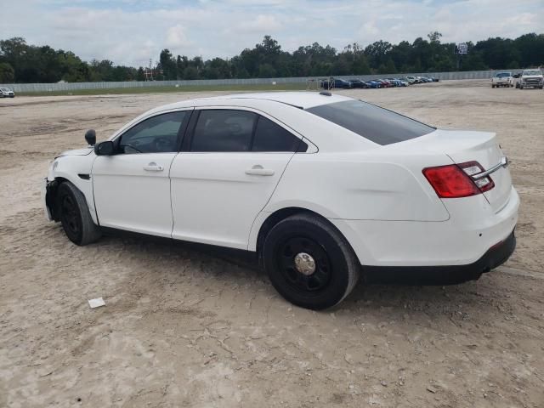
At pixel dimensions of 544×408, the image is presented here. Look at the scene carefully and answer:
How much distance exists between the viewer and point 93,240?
523 cm

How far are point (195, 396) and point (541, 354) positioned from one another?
2.14 meters

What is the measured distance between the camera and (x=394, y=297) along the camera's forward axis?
12.3ft

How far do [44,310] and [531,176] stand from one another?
741 cm

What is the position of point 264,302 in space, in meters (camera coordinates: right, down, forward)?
(-0.06, 0.79, 3.78)

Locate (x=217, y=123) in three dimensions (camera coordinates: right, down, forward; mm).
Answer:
(-470, -689, 4027)

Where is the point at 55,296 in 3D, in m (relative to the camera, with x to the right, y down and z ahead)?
(-1.84, 0.78, 3.99)

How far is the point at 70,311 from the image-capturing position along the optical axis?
12.2 feet

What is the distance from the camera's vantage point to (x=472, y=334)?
10.5 ft

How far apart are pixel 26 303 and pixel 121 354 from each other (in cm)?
128

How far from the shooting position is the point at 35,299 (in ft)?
12.9

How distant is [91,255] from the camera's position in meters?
4.92

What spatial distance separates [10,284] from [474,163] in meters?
4.02

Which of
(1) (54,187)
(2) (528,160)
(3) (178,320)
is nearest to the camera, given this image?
(3) (178,320)

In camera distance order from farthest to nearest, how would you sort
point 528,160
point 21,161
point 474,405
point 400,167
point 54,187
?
point 21,161 → point 528,160 → point 54,187 → point 400,167 → point 474,405

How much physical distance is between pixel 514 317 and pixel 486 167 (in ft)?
3.69

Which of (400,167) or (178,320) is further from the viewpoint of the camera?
(178,320)

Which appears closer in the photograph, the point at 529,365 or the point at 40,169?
the point at 529,365

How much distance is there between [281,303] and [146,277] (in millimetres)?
1388

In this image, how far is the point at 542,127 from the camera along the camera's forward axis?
45.3 ft

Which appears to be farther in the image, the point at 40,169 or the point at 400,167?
the point at 40,169

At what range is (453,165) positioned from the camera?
9.73 ft

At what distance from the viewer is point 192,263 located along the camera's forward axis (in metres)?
4.64
